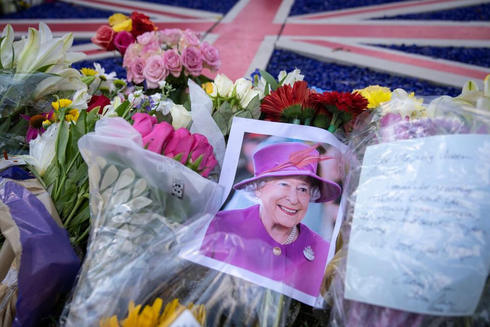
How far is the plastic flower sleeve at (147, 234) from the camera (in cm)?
65.6
